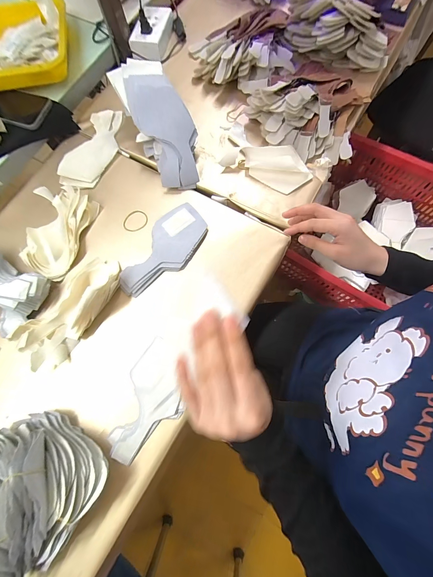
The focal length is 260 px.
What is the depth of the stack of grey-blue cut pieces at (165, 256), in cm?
47.5
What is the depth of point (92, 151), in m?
0.53
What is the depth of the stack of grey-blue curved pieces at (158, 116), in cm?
50.8
